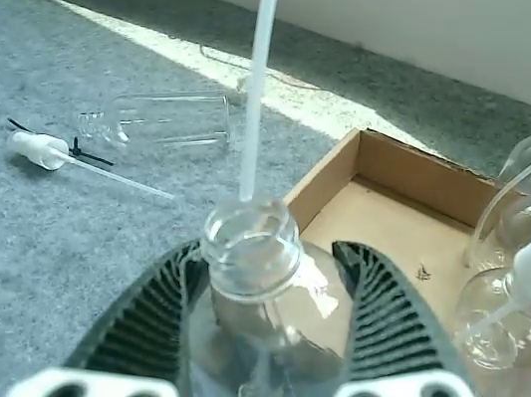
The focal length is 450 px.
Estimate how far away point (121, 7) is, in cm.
54.9
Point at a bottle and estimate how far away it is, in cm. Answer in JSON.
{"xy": [269, 317], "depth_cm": 10.6}
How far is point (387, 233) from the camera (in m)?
0.294
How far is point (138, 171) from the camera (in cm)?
32.8
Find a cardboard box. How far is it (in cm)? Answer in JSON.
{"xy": [380, 193], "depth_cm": 32.2}
